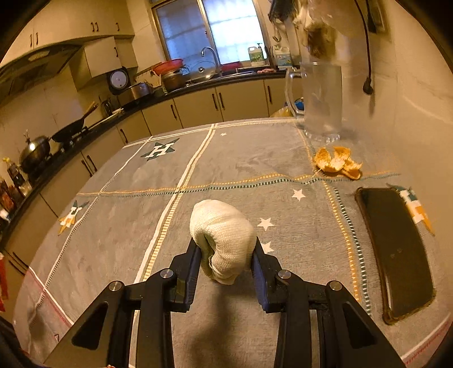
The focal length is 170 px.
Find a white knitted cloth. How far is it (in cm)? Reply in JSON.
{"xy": [225, 237], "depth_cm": 9.0}
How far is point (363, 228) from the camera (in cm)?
13.5
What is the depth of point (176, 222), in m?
0.204
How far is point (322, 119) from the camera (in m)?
0.263
